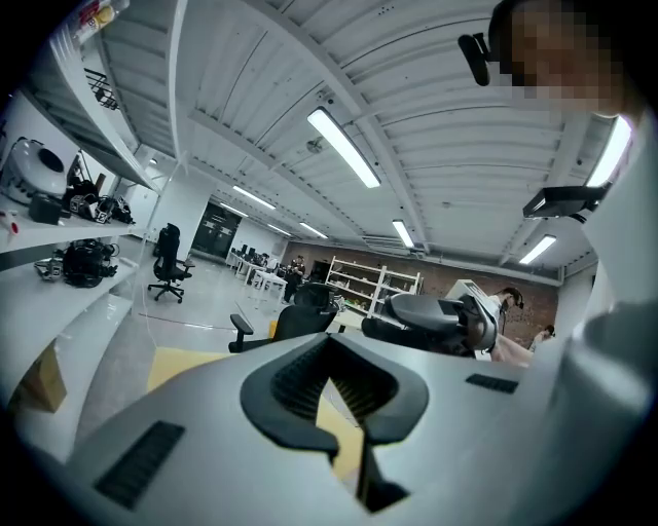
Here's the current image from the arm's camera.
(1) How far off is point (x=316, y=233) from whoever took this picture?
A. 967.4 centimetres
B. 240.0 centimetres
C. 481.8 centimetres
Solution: C.
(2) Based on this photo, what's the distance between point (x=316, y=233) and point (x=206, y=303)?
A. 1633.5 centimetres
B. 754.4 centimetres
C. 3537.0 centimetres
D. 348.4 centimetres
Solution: D.
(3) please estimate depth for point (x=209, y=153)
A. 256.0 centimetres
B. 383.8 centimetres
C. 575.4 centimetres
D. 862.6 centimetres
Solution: A.
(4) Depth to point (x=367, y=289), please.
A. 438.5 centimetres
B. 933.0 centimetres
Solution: A.
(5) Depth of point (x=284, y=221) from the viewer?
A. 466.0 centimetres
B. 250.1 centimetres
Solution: A.
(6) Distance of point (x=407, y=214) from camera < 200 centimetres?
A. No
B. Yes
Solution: A.
